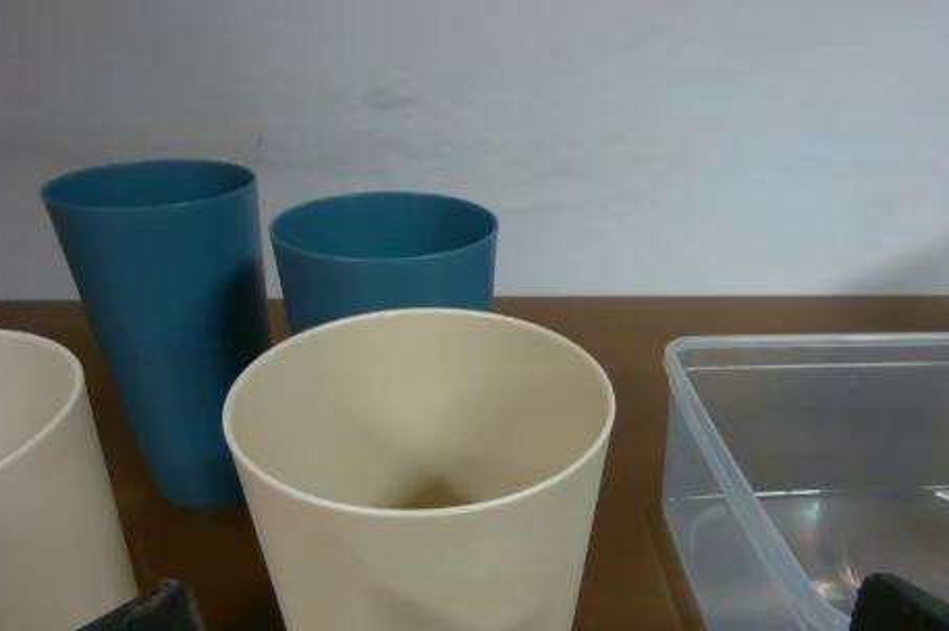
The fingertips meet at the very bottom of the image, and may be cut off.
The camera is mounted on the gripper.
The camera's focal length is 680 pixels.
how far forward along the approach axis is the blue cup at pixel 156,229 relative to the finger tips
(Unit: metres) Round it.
0.21
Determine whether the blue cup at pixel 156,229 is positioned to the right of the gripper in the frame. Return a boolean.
False
